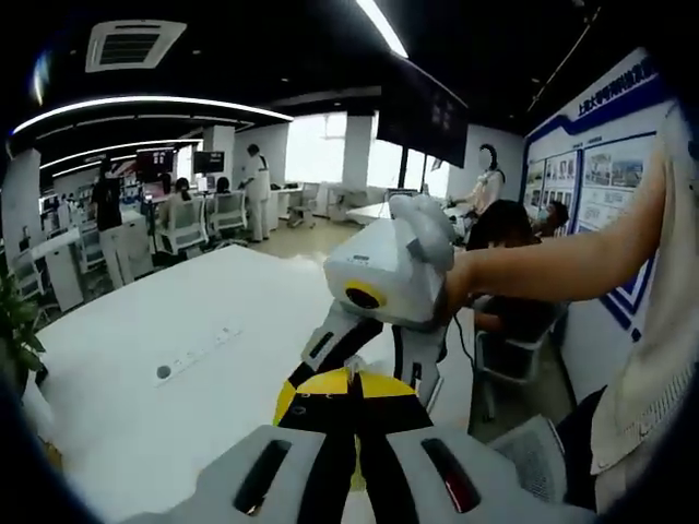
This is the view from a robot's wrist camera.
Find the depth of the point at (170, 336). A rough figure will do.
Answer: 0.5 m
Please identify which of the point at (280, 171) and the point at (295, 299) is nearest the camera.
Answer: the point at (295, 299)
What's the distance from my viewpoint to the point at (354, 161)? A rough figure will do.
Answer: 4.9 m
